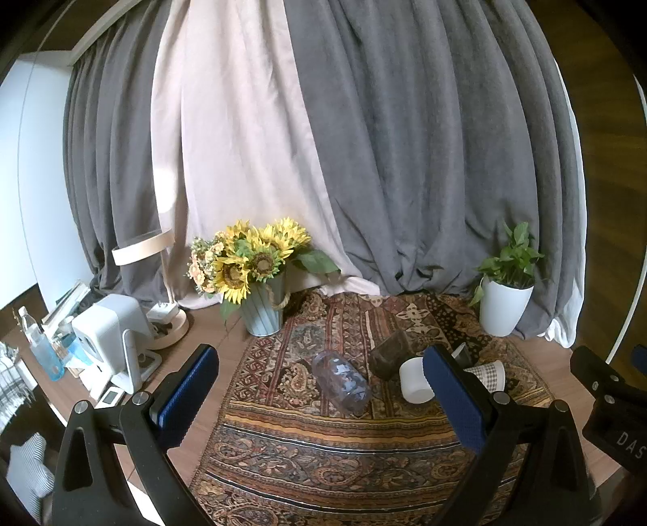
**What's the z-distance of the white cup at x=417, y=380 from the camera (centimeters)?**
37.0 centimeters

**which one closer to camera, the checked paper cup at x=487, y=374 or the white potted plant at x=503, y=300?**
The checked paper cup

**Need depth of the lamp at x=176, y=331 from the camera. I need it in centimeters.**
57.8 centimeters

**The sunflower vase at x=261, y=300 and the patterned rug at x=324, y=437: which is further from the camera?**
The sunflower vase

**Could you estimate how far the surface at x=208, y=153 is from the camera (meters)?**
0.548 meters

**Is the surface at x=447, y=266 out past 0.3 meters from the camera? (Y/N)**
Y

